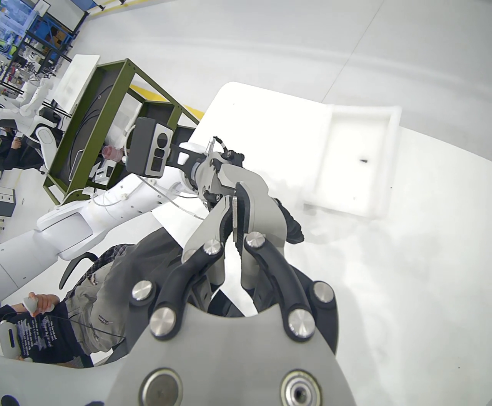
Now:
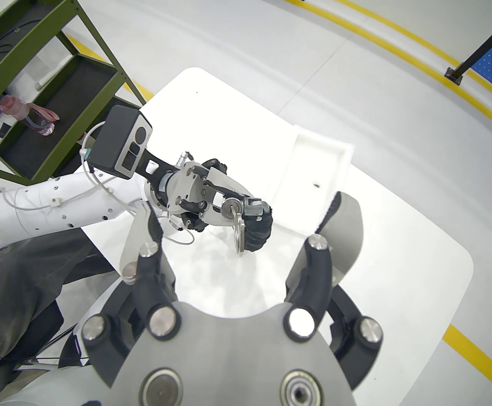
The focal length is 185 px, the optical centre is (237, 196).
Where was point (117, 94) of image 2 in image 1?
[178, 123]
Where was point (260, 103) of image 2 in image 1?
[304, 91]
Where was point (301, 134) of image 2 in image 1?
[337, 112]
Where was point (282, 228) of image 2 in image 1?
[331, 211]
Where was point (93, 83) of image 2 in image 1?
[160, 120]
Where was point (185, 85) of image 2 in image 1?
[224, 101]
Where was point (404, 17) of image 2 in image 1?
out of view
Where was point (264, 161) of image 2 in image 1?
[303, 149]
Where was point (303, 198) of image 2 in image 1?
[350, 177]
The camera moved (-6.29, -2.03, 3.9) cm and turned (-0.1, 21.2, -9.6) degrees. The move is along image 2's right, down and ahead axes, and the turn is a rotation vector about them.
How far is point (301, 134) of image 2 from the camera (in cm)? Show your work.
Same point in image 1: (337, 112)
Lens distortion: too large to triangulate
Estimated depth ≈ 46.3 cm
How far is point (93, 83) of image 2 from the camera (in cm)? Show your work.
Same point in image 1: (160, 120)
Lens distortion: too large to triangulate
Estimated depth ≈ 84.5 cm
